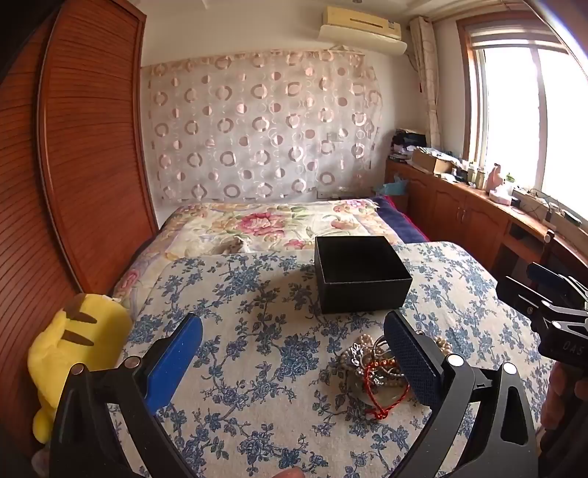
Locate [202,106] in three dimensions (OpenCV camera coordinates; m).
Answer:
(-0.828, -1.302, 1.634)

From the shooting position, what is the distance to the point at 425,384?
60mm

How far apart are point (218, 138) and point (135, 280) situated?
1610 mm

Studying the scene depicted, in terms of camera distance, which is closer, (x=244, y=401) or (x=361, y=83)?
(x=244, y=401)

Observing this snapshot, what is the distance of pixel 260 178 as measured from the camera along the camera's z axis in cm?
207.4

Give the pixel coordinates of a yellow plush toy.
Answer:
(77, 349)

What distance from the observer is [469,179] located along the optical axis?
1379mm

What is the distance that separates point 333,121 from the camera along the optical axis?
186.5cm

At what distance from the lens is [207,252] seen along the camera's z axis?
98.6cm

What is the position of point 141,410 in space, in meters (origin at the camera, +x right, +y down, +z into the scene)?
(-0.042, 0.044, 0.040)

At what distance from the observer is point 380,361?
0.223 meters

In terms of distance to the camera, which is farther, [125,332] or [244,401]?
[125,332]

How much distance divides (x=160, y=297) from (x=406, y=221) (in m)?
1.312

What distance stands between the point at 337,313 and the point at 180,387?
232 mm

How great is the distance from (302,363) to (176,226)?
3.808ft

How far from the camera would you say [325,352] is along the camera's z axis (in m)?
0.253

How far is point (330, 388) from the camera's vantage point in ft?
0.692

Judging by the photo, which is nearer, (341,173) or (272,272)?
(272,272)
